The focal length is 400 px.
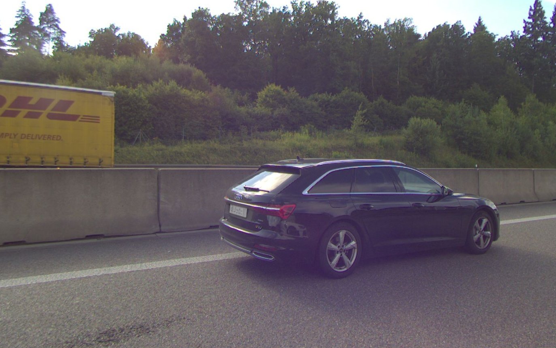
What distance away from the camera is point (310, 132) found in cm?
4460

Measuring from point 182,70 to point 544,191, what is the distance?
5367 cm

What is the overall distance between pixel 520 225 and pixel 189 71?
58267 millimetres

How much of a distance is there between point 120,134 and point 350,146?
90.6 ft

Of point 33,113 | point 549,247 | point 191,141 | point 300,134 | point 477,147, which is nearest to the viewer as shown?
point 549,247

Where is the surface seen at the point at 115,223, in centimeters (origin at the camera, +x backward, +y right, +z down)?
(-718, -294, 86)

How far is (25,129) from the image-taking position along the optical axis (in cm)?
1529

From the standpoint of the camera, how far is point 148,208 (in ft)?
25.0

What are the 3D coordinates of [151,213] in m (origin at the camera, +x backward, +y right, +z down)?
(-7.60, -2.43, 0.72)

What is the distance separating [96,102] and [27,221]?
444 inches

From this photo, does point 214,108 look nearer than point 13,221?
No

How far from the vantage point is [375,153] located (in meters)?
41.6

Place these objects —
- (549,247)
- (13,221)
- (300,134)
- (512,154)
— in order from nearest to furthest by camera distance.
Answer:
(13,221) → (549,247) → (300,134) → (512,154)

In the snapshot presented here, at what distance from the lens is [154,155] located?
28.6 m

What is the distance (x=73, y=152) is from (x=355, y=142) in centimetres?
3062

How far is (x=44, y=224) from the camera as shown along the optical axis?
6600 mm

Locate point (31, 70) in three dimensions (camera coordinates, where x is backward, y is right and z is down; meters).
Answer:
(-47.12, -29.79, -12.05)

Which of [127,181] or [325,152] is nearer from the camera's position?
[127,181]

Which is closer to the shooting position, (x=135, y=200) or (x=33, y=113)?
(x=135, y=200)

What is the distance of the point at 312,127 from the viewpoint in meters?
45.7

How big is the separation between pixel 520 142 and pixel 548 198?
1963 inches

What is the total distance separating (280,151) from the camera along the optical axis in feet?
116

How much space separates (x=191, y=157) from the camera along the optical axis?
97.8ft
